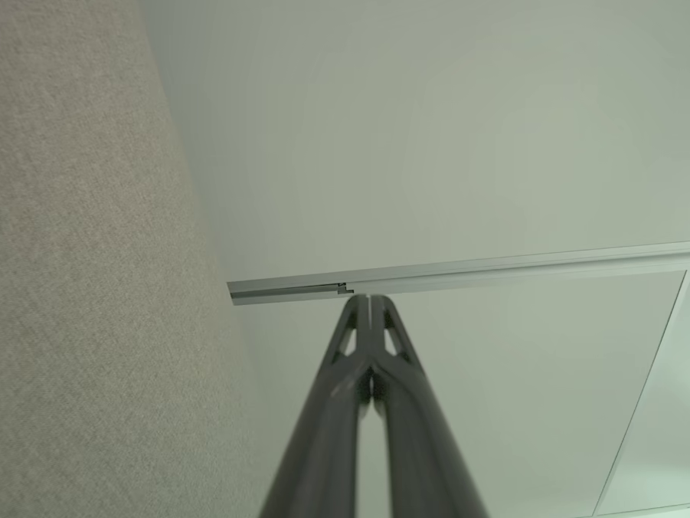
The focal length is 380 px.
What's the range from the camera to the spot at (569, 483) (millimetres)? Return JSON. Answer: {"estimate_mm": 874}
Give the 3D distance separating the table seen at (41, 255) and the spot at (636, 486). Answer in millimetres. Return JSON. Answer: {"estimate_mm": 1254}
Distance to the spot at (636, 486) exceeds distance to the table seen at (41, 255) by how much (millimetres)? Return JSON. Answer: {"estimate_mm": 689}
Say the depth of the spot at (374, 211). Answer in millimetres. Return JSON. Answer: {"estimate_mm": 568}
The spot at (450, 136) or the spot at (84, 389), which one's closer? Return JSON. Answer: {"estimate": "spot at (84, 389)"}
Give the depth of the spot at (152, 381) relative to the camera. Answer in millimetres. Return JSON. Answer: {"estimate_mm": 264}
